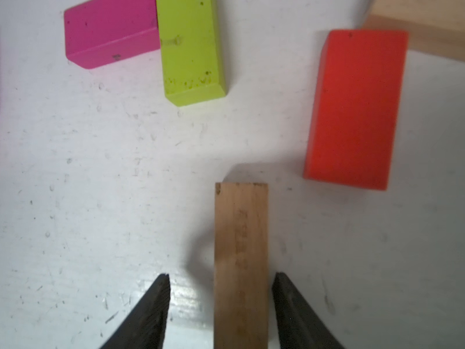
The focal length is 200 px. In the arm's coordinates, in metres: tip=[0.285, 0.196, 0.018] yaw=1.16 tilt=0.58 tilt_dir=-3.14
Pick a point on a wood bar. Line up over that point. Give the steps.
Wood bar: pixel (241, 241)
Spot straight below the gripper: (222, 284)
Gap right in the image ≈ 0.011 m
Gap up in the image ≈ 0.021 m
Image right, in the arm's axes = (cos(yaw), sin(yaw)) = (cos(1.16), sin(1.16)) = (0.399, 0.917)
Image up, in the arm's axes = (-sin(yaw), cos(yaw)) = (-0.917, 0.399)
Move = gap right · image right + gap up · image up = 0.011 · (0.399, 0.917) + 0.021 · (-0.917, 0.399) = (-0.015, 0.018) m
Goal = tip + move = (0.285, 0.196) + (-0.015, 0.018) = (0.270, 0.214) m
Length of the move = √((-0.015)² + 0.018²) = 0.023 m
Lined up to begin with (within 0.02 m)? 0.023 ≥ 0.02, so no
